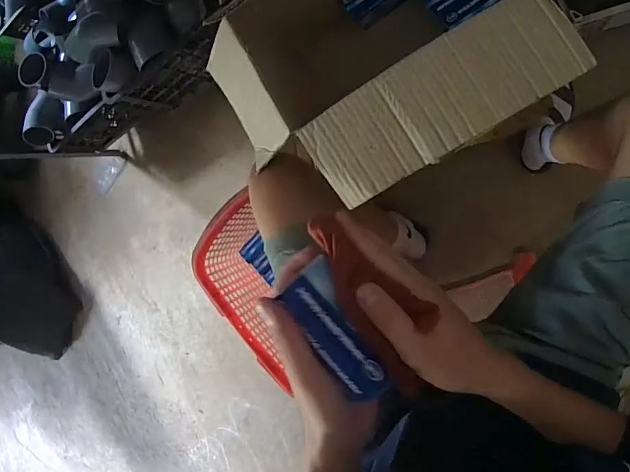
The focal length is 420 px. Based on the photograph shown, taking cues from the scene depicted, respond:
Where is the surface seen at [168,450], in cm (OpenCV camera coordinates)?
(-57.3, 83.3, 141.5)

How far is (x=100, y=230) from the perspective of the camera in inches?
54.23

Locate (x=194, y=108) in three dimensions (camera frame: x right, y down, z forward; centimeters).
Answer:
(-34.7, -36.7, 113.8)

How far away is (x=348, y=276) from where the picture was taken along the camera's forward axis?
0.288 metres

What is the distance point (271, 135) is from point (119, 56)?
1.662ft

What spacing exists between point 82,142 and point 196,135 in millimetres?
345

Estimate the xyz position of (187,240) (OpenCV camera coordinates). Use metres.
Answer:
(-0.370, 0.012, 1.182)

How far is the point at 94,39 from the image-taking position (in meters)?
0.741

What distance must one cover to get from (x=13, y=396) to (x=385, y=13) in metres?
2.619

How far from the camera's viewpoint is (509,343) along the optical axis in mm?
423

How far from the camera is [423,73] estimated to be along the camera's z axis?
41.3cm

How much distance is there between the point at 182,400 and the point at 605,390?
127.5cm

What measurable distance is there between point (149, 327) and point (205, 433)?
1.340ft

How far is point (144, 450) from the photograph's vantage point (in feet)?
4.841

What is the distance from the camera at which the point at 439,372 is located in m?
0.277

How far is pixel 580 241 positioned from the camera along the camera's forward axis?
0.429 metres

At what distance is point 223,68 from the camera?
55.6 centimetres
